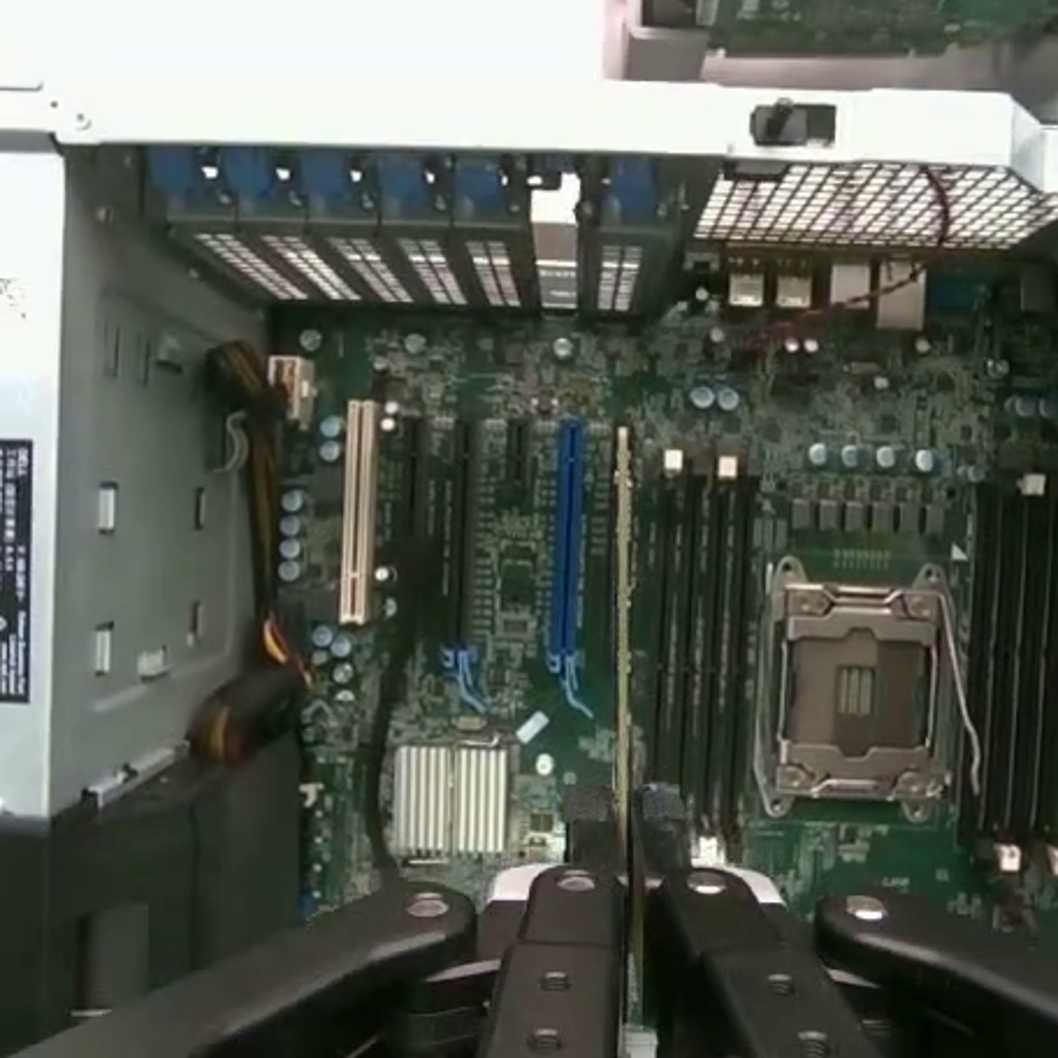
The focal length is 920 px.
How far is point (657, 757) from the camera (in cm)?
36.2
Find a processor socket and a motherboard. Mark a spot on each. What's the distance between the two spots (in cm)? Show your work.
Processor socket: pixel (852, 662), depth ≈ 36.0 cm
Motherboard: pixel (725, 548), depth ≈ 36.1 cm
Gap in the image plane ≈ 6.7 cm
Depth gap = 36.1 - 36.0 = 0.1 cm
Straight-line distance = sqrt(gap in the image plane^2 + depth gap^2) = sqrt(6.7^2 + 0.1^2) = 6.7 cm
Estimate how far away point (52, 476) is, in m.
0.223
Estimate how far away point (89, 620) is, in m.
0.242
